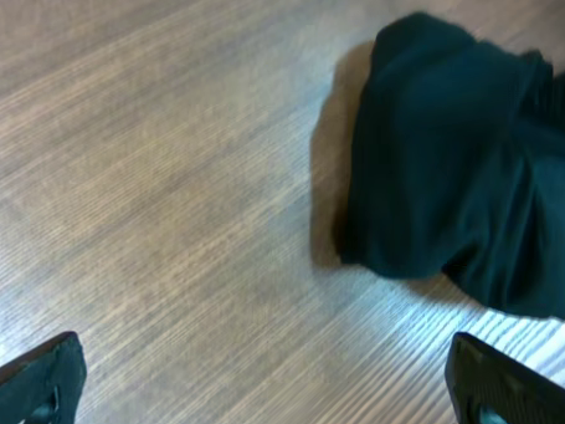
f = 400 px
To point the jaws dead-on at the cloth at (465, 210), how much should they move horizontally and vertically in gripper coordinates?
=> Right 12.6 centimetres, down 4.2 centimetres
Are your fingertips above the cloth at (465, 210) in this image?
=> No
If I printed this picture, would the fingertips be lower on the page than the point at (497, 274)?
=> Yes
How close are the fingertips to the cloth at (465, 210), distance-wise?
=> Around 20.9 centimetres
